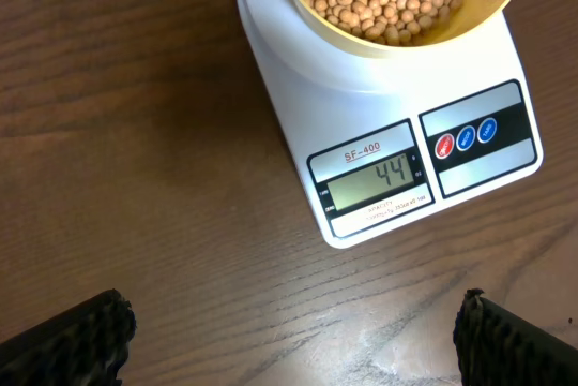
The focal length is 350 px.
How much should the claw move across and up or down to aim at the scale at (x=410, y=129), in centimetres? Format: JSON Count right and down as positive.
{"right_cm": 6.8, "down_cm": -1.5}

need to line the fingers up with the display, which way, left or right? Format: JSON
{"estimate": "right"}

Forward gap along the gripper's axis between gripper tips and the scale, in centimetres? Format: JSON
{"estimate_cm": 13.5}

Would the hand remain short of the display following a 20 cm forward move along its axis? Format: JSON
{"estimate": false}

